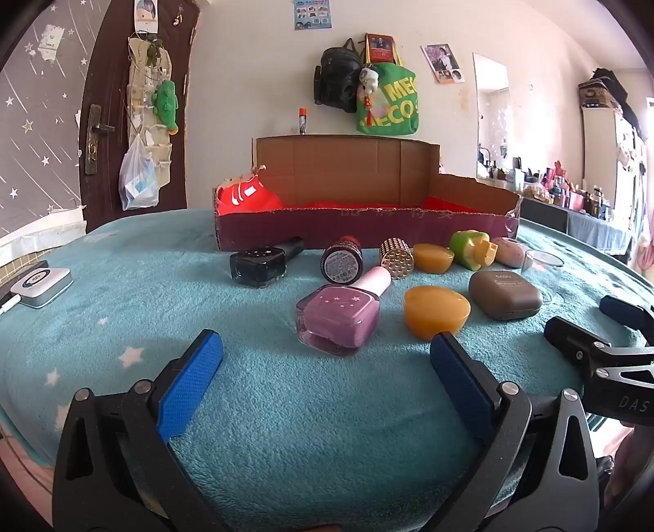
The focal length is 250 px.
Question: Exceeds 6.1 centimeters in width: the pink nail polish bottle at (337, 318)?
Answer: No.

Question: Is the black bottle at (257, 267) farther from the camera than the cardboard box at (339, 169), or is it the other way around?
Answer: cardboard box

